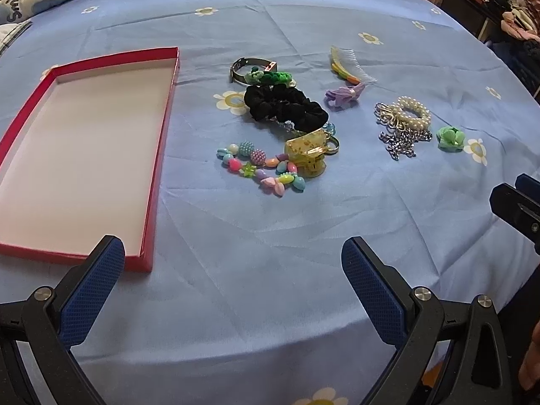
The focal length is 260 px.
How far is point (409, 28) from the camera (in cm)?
48.6
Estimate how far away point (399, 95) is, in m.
0.30
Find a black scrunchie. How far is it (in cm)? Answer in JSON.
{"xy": [281, 103], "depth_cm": 24.4}
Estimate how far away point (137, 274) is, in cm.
16.4
